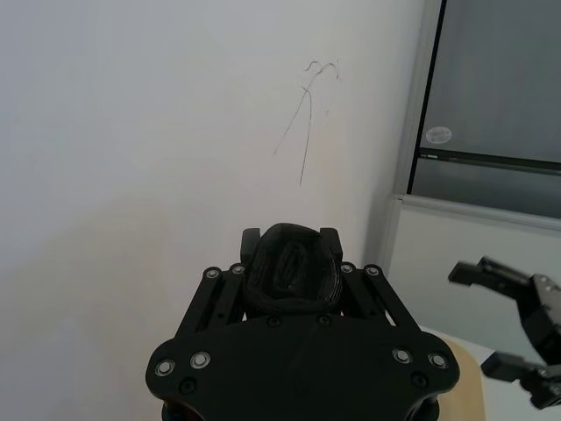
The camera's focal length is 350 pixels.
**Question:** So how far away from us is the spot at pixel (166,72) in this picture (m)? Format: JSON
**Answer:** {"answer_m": 0.226}

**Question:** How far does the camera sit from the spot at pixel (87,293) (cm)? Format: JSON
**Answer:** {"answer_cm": 20.0}

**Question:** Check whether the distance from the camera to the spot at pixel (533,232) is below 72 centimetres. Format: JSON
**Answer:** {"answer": false}

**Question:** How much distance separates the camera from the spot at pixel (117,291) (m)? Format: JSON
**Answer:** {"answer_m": 0.220}

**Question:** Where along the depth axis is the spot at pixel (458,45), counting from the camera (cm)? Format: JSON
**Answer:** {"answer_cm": 112.8}

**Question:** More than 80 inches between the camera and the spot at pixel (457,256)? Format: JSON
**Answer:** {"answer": false}

